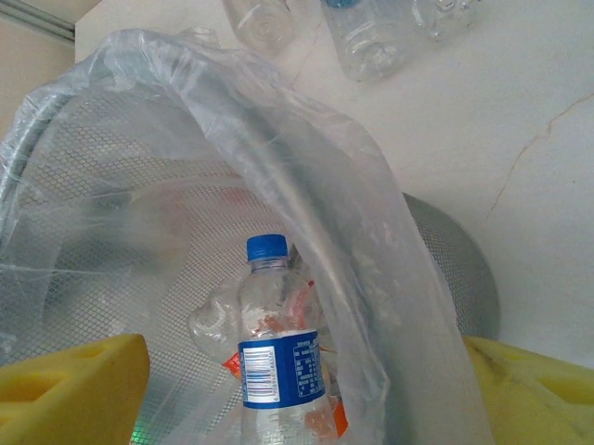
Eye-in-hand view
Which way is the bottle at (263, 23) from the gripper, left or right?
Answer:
Left
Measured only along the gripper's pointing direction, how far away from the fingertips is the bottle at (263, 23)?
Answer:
39.0 centimeters
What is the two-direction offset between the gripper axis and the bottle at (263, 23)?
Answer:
Left by 4.1 centimeters and up by 8.9 centimeters
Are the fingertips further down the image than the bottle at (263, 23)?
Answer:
Yes
